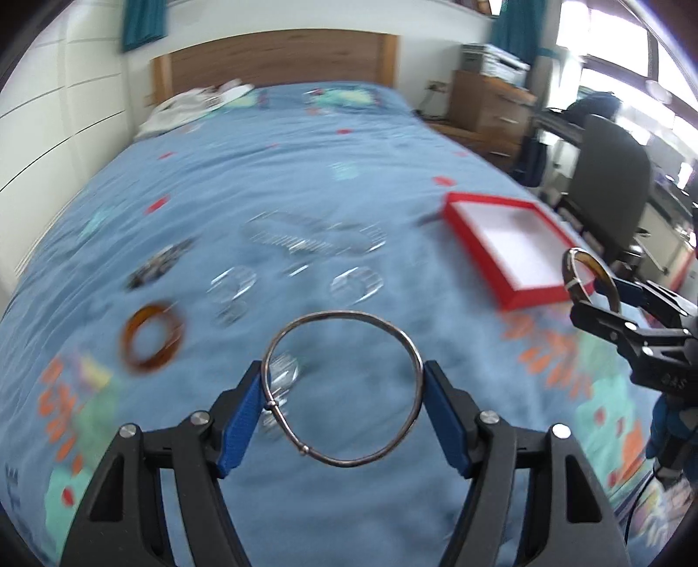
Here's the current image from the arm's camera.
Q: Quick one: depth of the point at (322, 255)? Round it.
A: It's about 30 cm away.
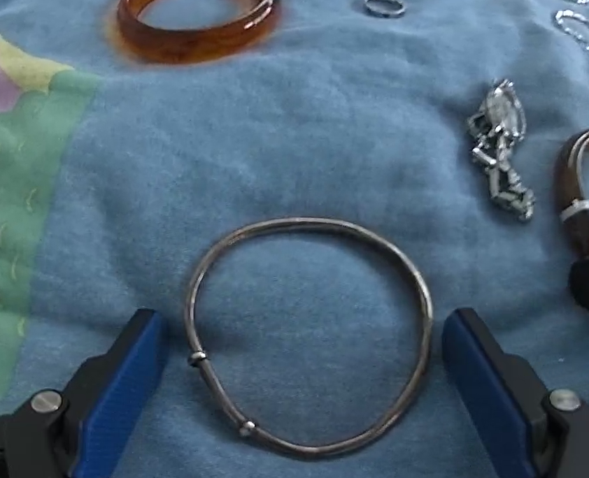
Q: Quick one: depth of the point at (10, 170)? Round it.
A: It's about 13 cm away.
